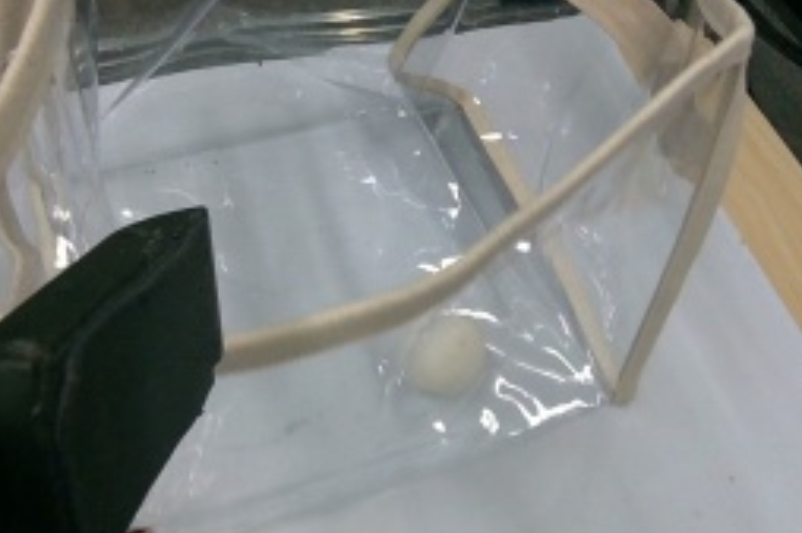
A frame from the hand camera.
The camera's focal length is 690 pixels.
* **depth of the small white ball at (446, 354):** 34.2 cm
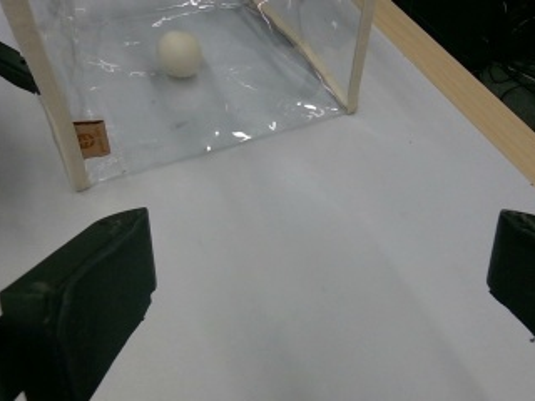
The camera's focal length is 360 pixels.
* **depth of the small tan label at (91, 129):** 22.7 cm
